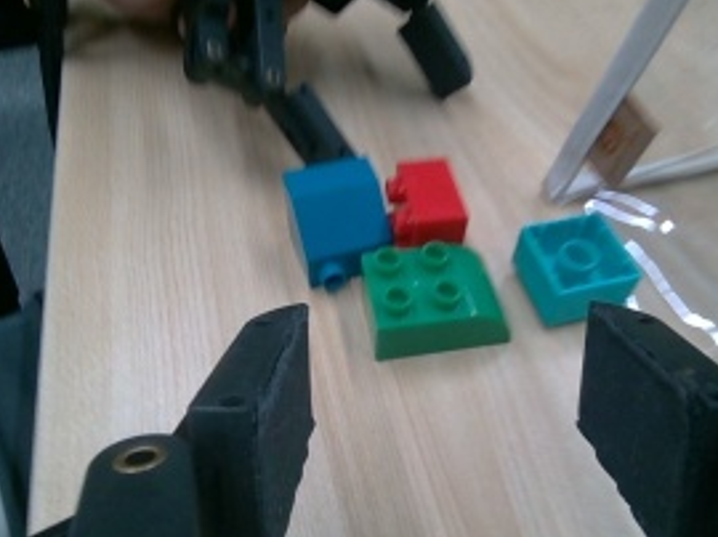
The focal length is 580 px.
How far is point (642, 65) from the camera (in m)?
0.186
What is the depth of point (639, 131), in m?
0.197
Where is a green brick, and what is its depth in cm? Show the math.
Location: (432, 299)
Edges: (370, 305), (491, 288)
Size in the image = √((491 - 370)² + (305 - 288)²) = 122 px
Physical size ≈ 4.1 cm
Depth = focal length × physical size / size in the image = 580 × 4.1 / 122 = 19.5 cm
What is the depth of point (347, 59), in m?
0.306
